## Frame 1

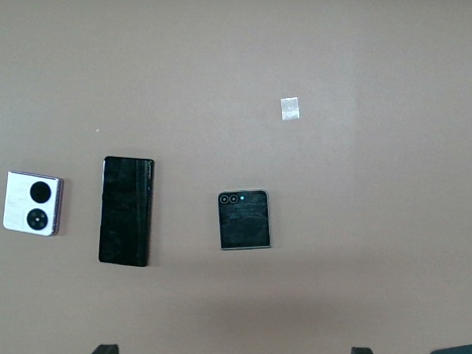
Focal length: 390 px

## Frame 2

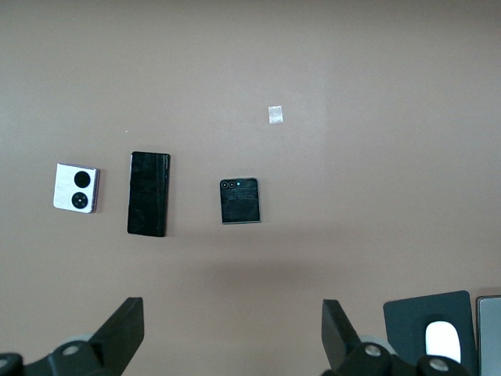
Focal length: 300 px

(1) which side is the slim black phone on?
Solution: Left.
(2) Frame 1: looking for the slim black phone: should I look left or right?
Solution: Left.
